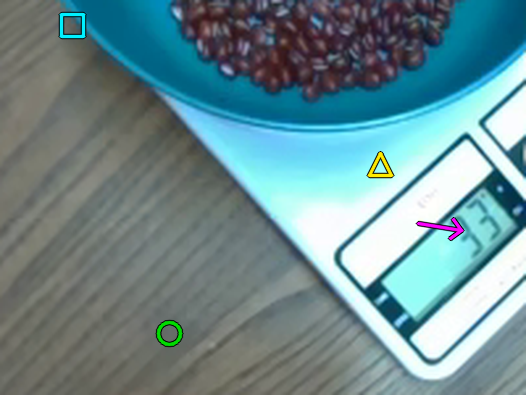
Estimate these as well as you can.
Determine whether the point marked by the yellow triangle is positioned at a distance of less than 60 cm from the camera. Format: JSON {"estimate": true}
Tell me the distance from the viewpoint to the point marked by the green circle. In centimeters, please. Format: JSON {"estimate_cm": 32.8}
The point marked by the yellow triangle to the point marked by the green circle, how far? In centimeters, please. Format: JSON {"estimate_cm": 9.9}
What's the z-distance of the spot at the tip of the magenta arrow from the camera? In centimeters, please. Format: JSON {"estimate_cm": 30.7}
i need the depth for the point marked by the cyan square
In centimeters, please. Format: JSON {"estimate_cm": 34.7}
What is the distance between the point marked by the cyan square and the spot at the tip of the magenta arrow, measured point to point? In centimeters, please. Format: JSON {"estimate_cm": 16.8}
